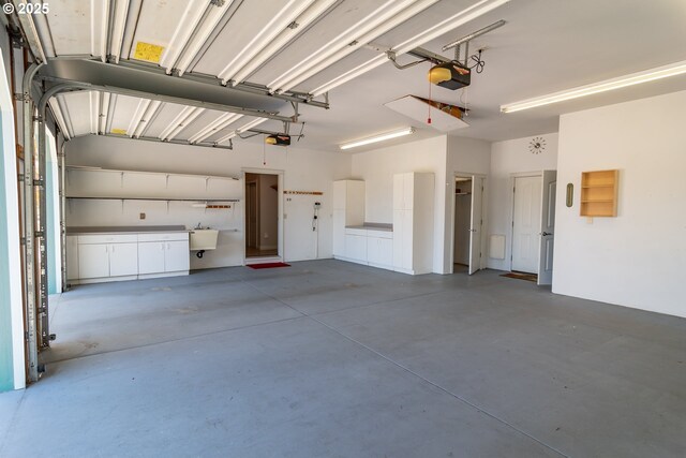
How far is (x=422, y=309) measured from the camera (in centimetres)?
481

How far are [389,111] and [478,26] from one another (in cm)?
258

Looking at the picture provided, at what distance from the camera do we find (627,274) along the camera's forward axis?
5.03 metres

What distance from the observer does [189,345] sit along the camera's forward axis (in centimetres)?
350

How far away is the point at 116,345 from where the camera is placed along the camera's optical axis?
137 inches

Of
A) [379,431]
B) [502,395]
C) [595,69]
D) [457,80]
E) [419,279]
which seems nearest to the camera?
[379,431]

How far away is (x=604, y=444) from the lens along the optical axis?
2076mm

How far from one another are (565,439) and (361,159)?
8.09m

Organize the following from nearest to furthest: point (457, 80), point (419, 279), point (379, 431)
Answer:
point (379, 431)
point (457, 80)
point (419, 279)

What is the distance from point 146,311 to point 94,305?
0.89m

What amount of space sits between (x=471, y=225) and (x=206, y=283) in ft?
17.6

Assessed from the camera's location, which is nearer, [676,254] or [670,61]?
[670,61]

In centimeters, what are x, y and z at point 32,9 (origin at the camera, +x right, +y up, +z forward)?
(-192, 136, 219)

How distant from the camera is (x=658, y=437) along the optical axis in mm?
2158

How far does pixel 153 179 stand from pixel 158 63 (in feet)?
15.0

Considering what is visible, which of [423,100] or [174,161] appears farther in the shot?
[174,161]

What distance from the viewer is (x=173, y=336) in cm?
375

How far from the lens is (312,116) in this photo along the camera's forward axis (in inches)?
229

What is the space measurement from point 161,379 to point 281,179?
253 inches

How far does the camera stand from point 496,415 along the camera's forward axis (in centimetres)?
235

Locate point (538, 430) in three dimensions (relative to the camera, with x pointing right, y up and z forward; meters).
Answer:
(1.21, -1.25, 2.20)

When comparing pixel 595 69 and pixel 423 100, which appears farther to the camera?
pixel 423 100

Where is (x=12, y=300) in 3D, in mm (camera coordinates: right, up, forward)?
(-2453, -533, 2625)
